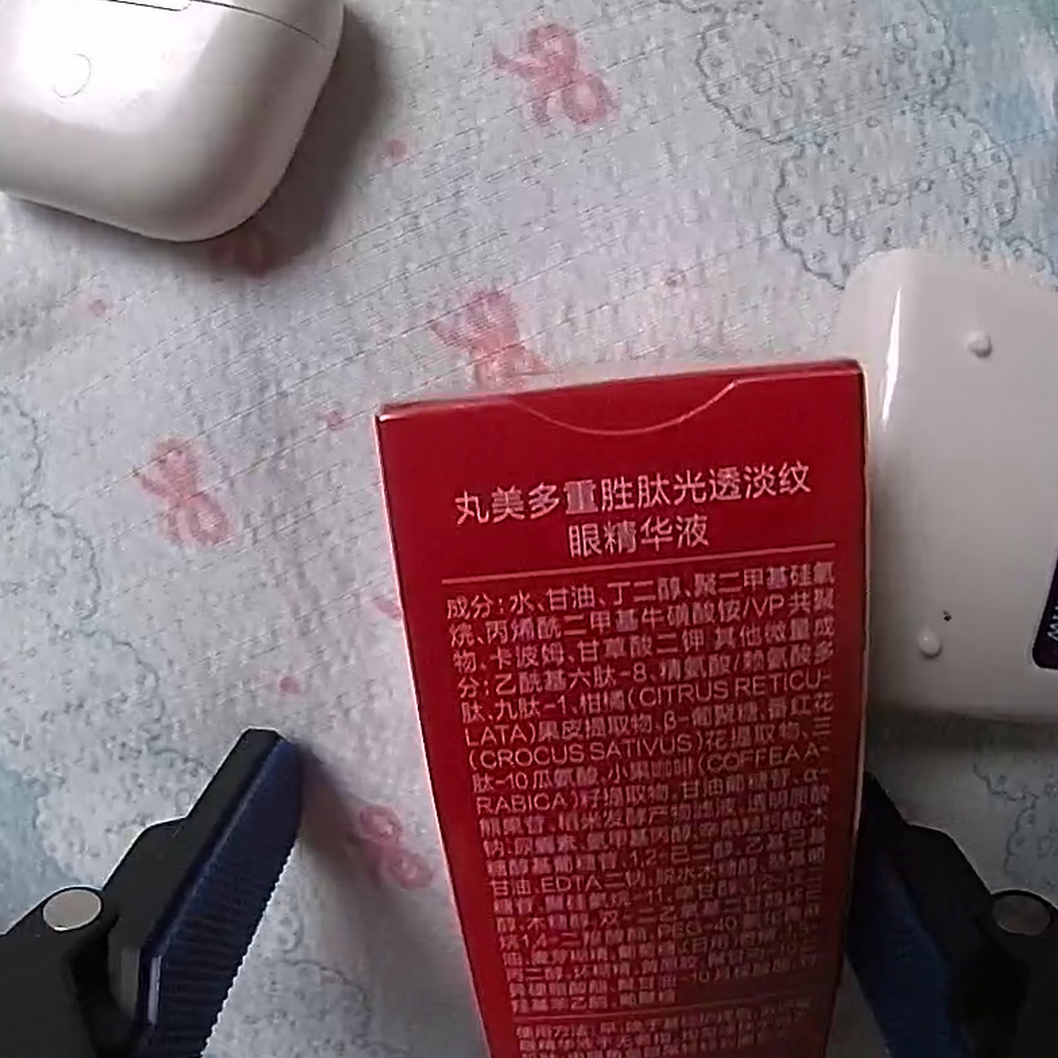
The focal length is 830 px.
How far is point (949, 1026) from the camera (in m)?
0.06
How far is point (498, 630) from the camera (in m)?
0.09
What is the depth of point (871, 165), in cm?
10.3
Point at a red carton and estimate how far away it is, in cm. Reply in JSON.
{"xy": [630, 731], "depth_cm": 9.1}
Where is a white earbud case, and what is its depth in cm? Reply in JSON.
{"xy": [144, 77], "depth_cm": 8.0}
